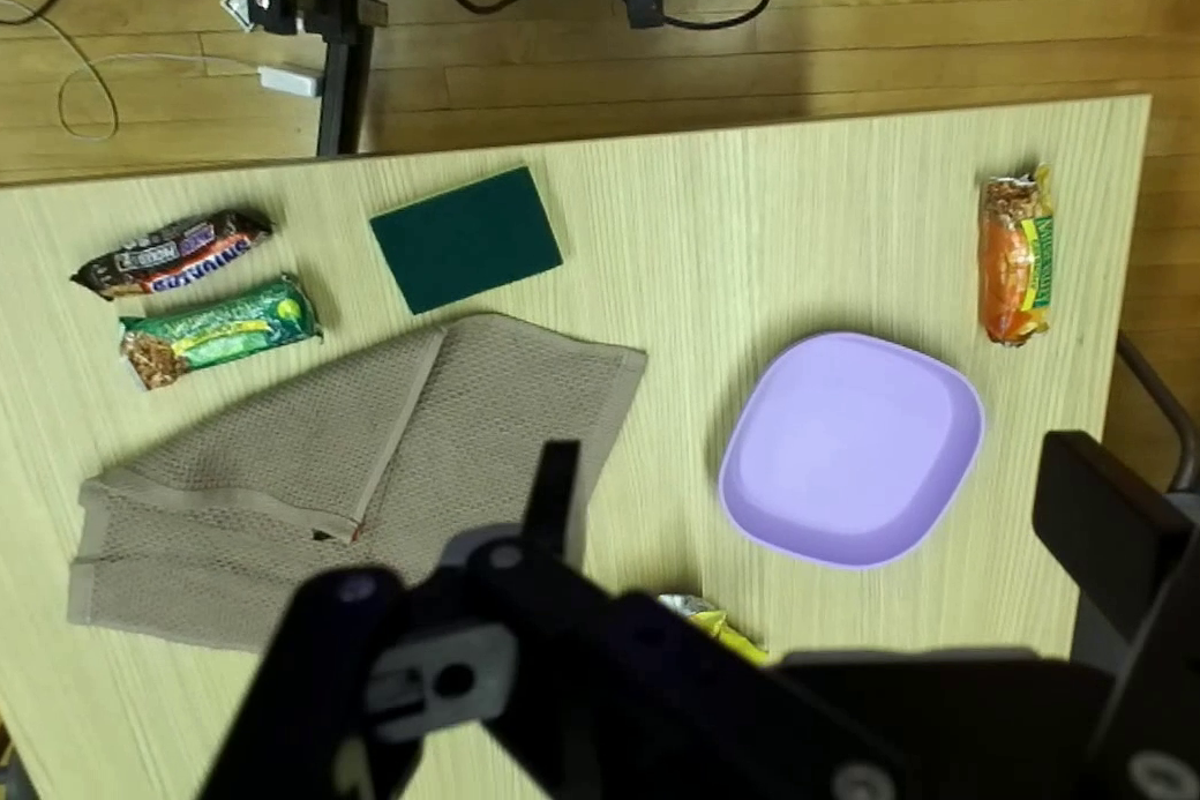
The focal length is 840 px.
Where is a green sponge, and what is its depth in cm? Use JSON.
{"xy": [466, 239], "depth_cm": 55.6}
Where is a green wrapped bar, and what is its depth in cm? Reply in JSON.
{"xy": [225, 334], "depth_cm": 56.1}
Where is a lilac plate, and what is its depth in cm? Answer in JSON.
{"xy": [854, 441], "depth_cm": 65.4}
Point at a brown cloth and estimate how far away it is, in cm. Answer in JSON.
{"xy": [484, 431], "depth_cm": 62.5}
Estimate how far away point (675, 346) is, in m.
0.615
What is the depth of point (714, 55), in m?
1.222
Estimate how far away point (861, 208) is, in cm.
58.6
